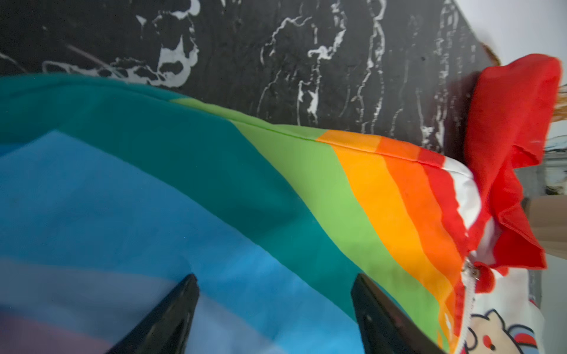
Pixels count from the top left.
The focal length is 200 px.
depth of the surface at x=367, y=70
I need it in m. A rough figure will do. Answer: 0.18 m.
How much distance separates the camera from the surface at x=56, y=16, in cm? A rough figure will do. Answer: 8 cm.
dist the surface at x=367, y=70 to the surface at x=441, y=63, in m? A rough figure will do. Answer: 0.15 m.
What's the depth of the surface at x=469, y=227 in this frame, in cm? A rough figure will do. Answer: 22 cm.
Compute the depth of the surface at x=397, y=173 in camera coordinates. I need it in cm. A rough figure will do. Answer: 16 cm.
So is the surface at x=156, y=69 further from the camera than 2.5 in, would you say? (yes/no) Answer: Yes.
